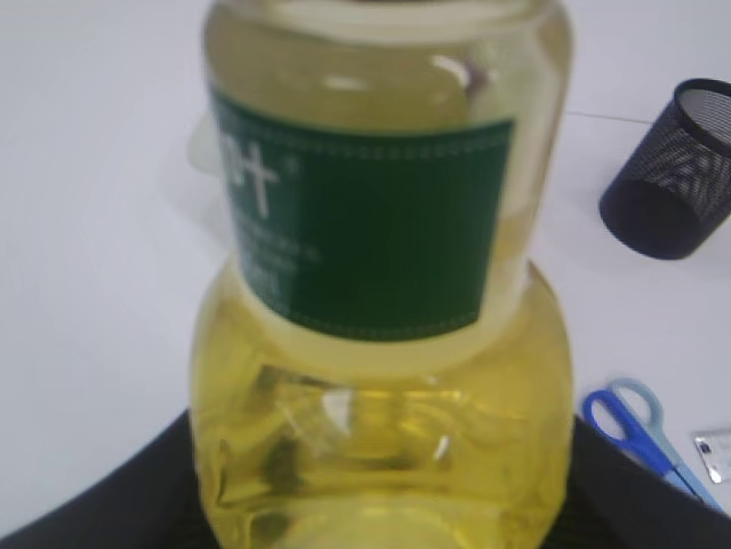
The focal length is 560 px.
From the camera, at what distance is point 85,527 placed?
6.4 centimetres

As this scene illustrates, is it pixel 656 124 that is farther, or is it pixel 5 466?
pixel 656 124

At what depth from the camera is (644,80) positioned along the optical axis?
0.586 m

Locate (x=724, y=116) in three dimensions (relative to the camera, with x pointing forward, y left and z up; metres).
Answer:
(0.404, -0.255, 0.099)

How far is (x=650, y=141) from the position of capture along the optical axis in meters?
0.389

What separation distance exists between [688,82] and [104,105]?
1.398 feet

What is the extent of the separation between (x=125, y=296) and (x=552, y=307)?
269 mm

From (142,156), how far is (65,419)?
0.200 meters

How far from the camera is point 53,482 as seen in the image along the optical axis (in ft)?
0.867

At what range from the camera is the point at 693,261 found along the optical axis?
0.423m

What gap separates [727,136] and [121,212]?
0.422 metres

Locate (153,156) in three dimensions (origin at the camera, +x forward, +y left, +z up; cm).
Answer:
(41.2, 15.5, 7.3)

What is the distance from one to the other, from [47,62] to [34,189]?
14.9 cm

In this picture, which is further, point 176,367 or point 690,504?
point 176,367

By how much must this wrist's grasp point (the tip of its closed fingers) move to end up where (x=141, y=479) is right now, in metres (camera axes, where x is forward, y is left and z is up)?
(-0.044, 0.032, 0.002)

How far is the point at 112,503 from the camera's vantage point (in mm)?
70

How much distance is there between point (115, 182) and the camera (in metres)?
0.391

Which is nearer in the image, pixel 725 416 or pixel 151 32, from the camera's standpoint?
pixel 725 416

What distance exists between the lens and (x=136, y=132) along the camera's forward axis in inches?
16.78

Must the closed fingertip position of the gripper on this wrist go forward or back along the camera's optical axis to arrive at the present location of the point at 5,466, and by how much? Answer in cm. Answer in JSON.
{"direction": "forward", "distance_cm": 14.5}

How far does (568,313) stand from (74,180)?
0.345m

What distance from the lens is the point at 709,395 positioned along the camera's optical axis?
0.349m

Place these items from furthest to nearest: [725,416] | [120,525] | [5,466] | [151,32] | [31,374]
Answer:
[151,32]
[725,416]
[31,374]
[5,466]
[120,525]

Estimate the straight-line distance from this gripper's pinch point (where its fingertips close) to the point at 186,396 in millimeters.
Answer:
210

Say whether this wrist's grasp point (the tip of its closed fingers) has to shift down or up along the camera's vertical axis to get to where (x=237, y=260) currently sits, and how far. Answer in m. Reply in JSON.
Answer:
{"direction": "up", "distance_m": 0.029}

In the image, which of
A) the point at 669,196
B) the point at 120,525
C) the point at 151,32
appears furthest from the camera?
the point at 151,32

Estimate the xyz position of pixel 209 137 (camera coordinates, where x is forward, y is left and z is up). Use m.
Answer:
(0.365, 0.101, 0.076)
